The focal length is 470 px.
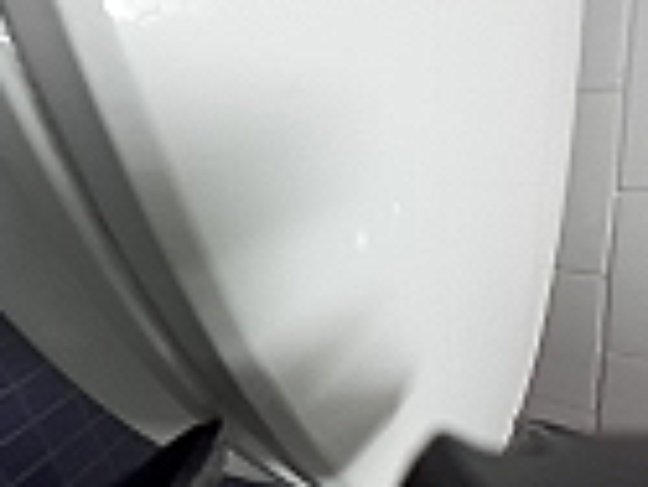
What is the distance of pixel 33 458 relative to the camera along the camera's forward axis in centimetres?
49.3

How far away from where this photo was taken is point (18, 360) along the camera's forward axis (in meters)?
0.474

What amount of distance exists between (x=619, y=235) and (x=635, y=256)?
21 millimetres

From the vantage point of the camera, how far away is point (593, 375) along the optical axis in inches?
17.96

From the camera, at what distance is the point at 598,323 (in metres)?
0.437

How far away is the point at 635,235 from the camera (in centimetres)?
39.8

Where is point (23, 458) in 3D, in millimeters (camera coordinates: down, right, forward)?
(241, -336, 484)

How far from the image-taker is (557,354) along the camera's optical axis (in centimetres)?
46.9

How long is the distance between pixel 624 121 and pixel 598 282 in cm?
13.6

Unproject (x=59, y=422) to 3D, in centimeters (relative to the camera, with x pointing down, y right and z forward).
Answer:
(21.2, -31.2, 51.6)

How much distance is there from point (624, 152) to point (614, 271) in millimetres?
101

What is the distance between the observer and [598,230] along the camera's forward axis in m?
0.411

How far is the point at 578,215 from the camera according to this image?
16.36 inches

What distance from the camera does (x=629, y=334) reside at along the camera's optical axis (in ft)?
1.395

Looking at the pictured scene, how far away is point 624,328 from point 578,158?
15.7 cm

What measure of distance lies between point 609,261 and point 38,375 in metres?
0.585

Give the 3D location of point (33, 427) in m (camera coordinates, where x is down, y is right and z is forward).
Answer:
(0.209, -0.328, 0.491)
